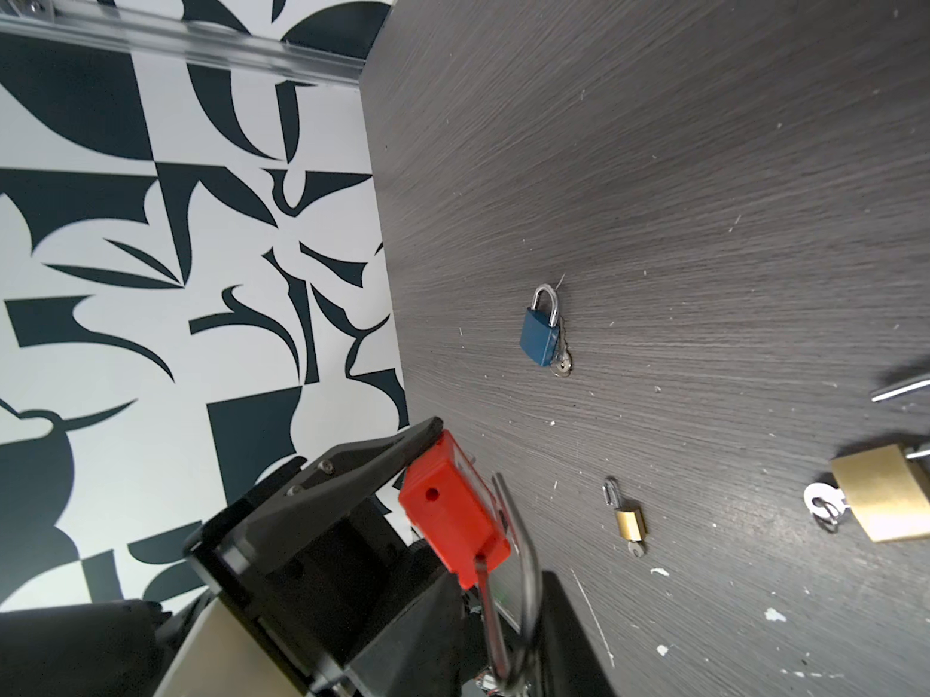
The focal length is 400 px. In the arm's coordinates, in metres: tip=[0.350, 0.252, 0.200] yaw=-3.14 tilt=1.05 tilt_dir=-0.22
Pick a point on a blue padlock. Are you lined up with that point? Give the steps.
Blue padlock: pixel (539, 330)
Spot straight below the gripper: (838, 421)
Error right in the image: about -0.203 m
Error up in the image: about 0.006 m
Image right, in the arm's axes = (cos(yaw), sin(yaw)) = (cos(-3.14), sin(-3.14)) = (-1.000, -0.002)
Image up, in the arm's axes = (-sin(yaw), cos(yaw)) = (0.002, -1.000)
Move = error right * image right + error up * image up = -0.203 * (-1.000, -0.002) + 0.006 * (0.002, -1.000) = (0.203, -0.006) m
Goal = tip + move = (0.350, 0.252) + (0.203, -0.006) = (0.553, 0.246) m
Length of the move = sqrt(0.203^2 + (-0.006)^2) = 0.203 m
Lined up (within 0.02 m)? 0.203 >= 0.02, so no
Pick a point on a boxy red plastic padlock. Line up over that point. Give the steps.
Boxy red plastic padlock: pixel (444, 497)
Spot straight below the gripper: (838, 421)
Error right in the image: about -0.041 m
Error up in the image: about 0.000 m
Image right, in the arm's axes = (cos(yaw), sin(yaw)) = (cos(-3.14), sin(-3.14)) = (-1.000, -0.002)
Image up, in the arm's axes = (-sin(yaw), cos(yaw)) = (0.002, -1.000)
Move = error right * image right + error up * image up = -0.041 * (-1.000, -0.002) + 0.000 * (0.002, -1.000) = (0.041, 0.000) m
Goal = tip + move = (0.350, 0.252) + (0.041, 0.000) = (0.391, 0.252) m
Length of the move = sqrt(0.041^2 + 0.000^2) = 0.041 m
Lined up to begin with (within 0.02 m)? 0.041 >= 0.02, so no
